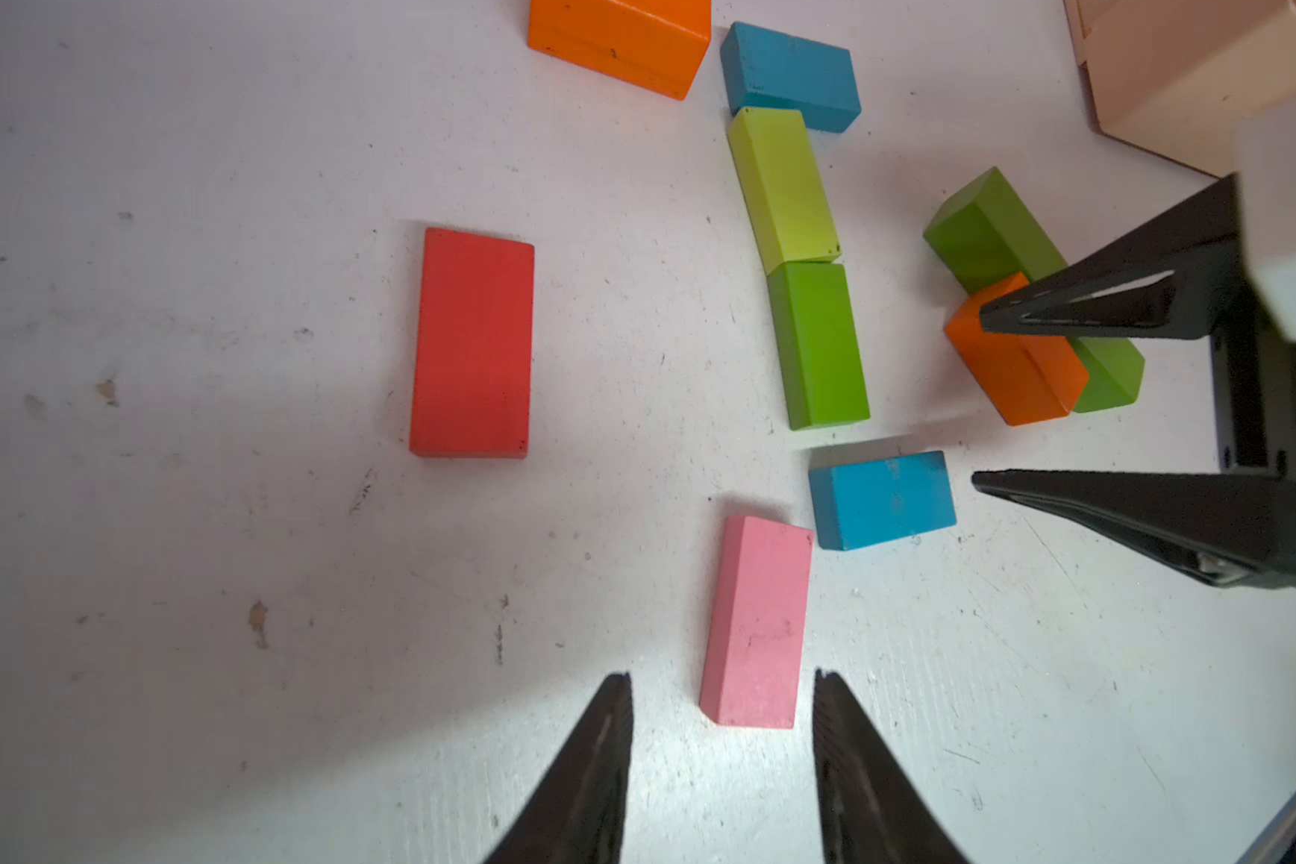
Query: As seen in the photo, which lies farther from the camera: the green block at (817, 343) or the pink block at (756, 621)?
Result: the green block
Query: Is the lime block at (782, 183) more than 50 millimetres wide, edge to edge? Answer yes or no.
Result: no
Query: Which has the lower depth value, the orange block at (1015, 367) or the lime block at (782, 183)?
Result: the lime block
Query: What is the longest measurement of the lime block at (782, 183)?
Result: about 60 millimetres
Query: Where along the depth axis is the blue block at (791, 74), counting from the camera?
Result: about 209 millimetres
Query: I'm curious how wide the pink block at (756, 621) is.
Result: about 31 millimetres
